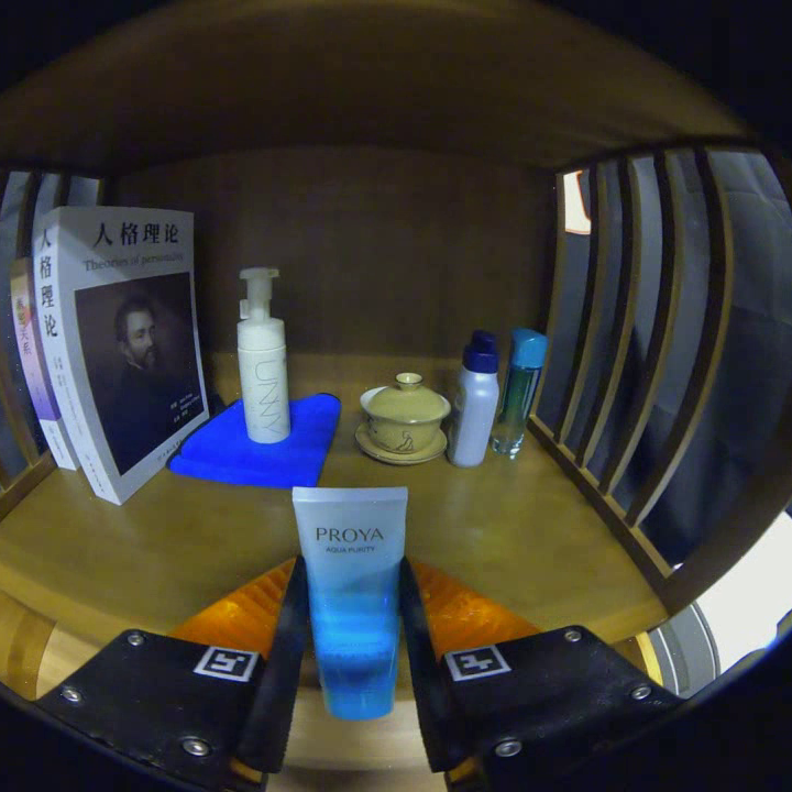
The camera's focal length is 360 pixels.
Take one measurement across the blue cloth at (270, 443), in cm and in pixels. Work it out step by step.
True size ~ 14.3 cm
Endpoints: (180, 451), (333, 438)
Apparent size = sqrt((333 - 180)**2 + (451 - 438)**2) = 154 px
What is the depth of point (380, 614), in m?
0.116
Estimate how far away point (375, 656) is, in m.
0.110
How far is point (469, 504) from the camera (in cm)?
27.3
